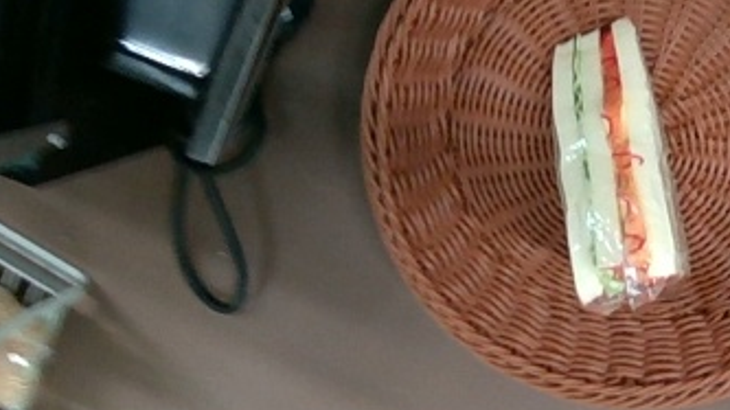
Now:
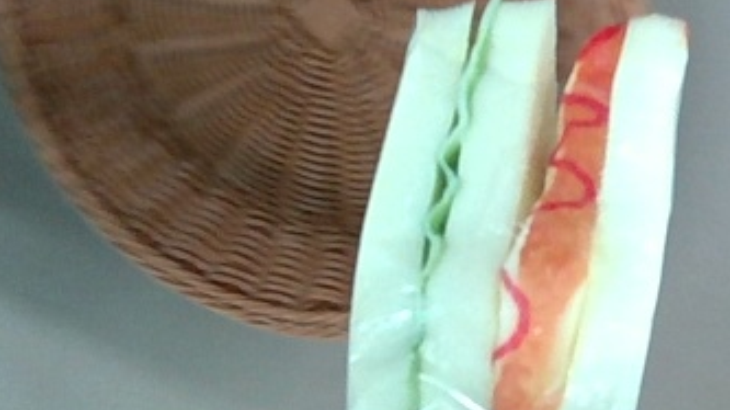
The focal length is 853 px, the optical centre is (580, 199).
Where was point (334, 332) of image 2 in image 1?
[637, 403]
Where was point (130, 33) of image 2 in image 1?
[457, 159]
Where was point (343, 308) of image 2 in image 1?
[644, 381]
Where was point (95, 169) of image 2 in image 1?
[438, 274]
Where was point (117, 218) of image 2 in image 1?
[457, 313]
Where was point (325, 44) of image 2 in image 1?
hidden
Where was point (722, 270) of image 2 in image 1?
out of view
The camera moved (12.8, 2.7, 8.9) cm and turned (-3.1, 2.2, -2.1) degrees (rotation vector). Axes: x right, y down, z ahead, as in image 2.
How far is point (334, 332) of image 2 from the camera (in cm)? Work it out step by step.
Same point in image 1: (637, 403)
Lens distortion: small
With the camera's turn undone = (637, 403) rotated by (3.1, -2.2, 2.1) degrees = (597, 356)
Disparity in x = 597 - 334 = 263 px
Pixels from centre = 597 - 580 = 17 px
Depth = (focal length * move right - pixels from centre * move ahead) / disparity = (853 * 12.8 - 17 * 8.9) / 263 = (10918.4 - 151.3) / 263 = 10767.1 / 263 = 40.9 cm
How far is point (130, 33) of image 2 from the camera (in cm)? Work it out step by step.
Same point in image 1: (457, 159)
Lens distortion: small
With the camera's turn undone = (457, 159) rotated by (3.1, -2.2, 2.1) degrees = (425, 107)
Disparity in x = 425 - 130 = 295 px
Pixels from centre = 425 - 580 = -155 px
Depth = (focal length * move right - pixels from centre * move ahead) / disparity = (853 * 12.8 - (-155) * 8.9) / 295 = (10918.4 - (-1379.5)) / 295 = 12297.9 / 295 = 41.7 cm
